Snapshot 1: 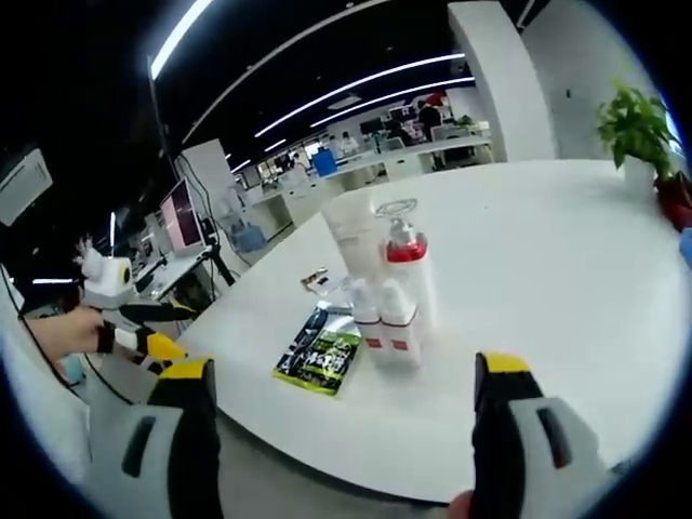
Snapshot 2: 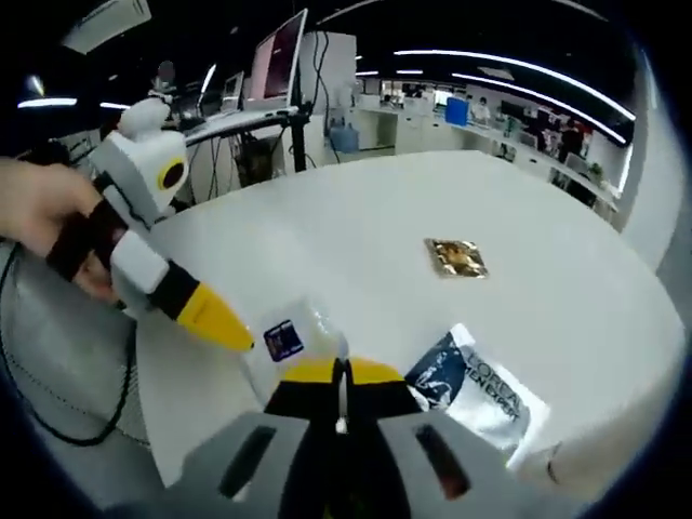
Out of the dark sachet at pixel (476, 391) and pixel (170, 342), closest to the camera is the dark sachet at pixel (476, 391).
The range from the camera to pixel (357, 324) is 16.6 cm.
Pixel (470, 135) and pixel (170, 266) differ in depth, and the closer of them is pixel (170, 266).
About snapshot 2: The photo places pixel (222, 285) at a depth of 19.4 cm.
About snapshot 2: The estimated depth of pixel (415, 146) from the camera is 238.1 cm.
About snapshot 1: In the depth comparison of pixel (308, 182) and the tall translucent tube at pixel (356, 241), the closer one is the tall translucent tube at pixel (356, 241).
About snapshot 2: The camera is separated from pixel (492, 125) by 342.2 cm.
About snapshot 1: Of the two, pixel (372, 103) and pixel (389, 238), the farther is pixel (372, 103).
